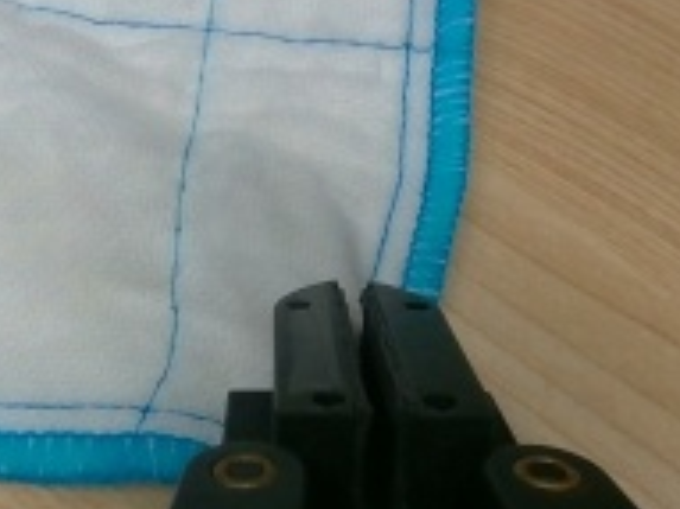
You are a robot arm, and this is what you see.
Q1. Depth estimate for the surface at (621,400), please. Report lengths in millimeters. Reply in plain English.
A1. In camera coordinates, the surface at (621,400) has a depth of 125 mm.

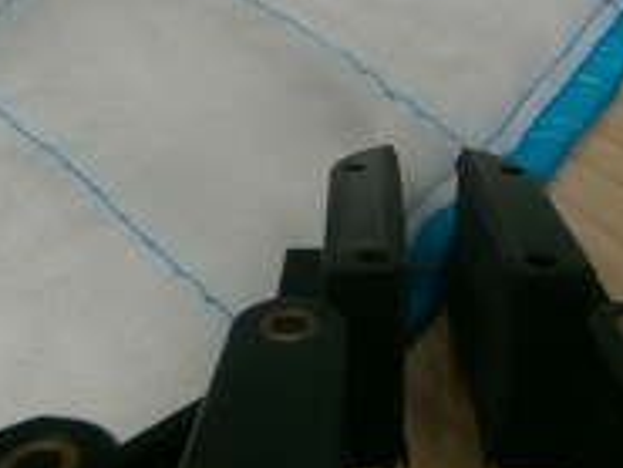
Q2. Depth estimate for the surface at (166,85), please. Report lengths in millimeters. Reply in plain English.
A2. In camera coordinates, the surface at (166,85) has a depth of 132 mm.

